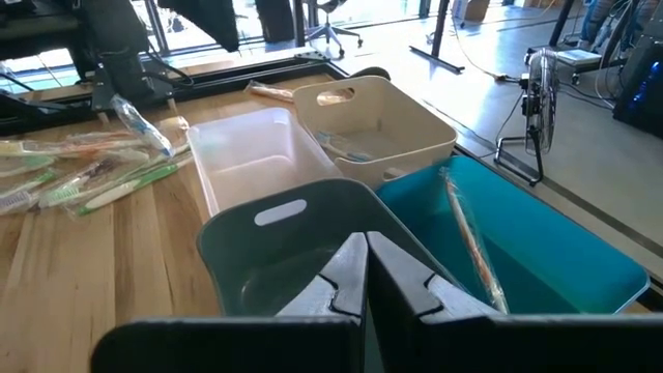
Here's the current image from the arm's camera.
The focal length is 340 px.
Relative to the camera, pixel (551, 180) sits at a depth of 1.73 m.
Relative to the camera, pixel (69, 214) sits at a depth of 0.37 m.
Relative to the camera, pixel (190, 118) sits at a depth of 0.55 m.
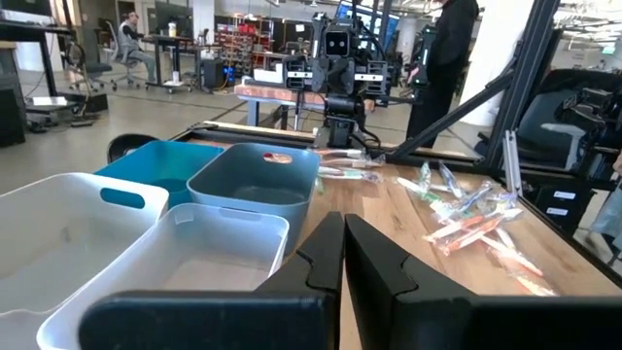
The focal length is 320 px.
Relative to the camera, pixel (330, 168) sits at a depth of 0.71 m.
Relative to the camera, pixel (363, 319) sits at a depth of 0.08 m.
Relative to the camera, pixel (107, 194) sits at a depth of 0.39 m.
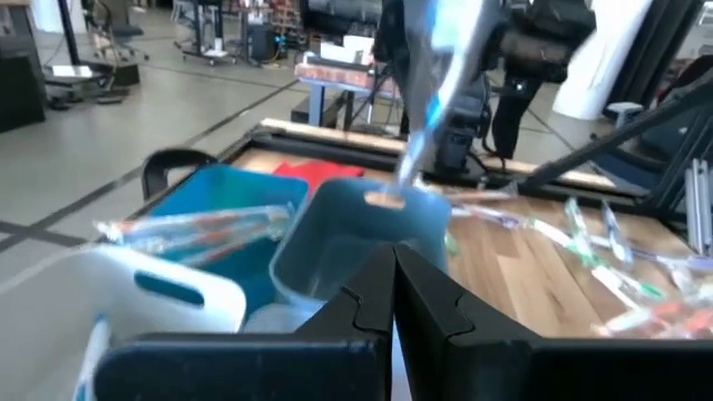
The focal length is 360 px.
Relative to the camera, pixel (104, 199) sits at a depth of 1.99 m.
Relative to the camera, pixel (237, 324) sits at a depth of 0.23 m.
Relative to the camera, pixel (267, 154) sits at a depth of 0.64 m.
